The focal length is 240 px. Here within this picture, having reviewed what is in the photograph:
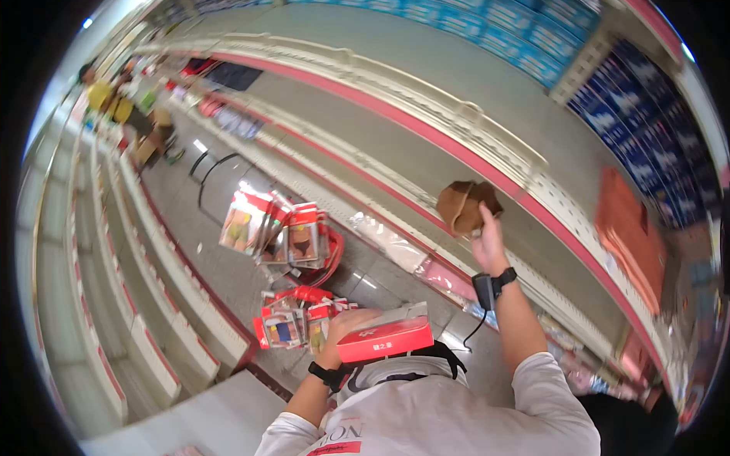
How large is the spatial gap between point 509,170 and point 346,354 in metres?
0.358

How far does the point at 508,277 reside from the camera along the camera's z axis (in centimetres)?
38.2

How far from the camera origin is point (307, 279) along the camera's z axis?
1.225 m

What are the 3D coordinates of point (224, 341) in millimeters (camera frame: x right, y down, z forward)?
(-854, 657, 1120)

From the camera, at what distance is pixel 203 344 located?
927 millimetres

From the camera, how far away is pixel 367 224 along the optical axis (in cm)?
121.7

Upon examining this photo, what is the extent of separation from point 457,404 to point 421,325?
0.453 ft

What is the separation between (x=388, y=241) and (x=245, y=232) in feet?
2.384

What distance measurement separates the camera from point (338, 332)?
41.3 cm

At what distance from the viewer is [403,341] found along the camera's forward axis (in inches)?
11.19

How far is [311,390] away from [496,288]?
39.5 cm

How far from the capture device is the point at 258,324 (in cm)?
84.2

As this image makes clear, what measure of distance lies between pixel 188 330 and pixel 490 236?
137.0 cm

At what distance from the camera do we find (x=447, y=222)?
45.4cm

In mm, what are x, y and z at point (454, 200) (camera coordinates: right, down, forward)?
(178, -56, 449)

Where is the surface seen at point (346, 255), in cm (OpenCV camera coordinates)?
(-11.5, 17.6, 151.2)

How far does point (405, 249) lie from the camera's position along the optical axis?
1188mm
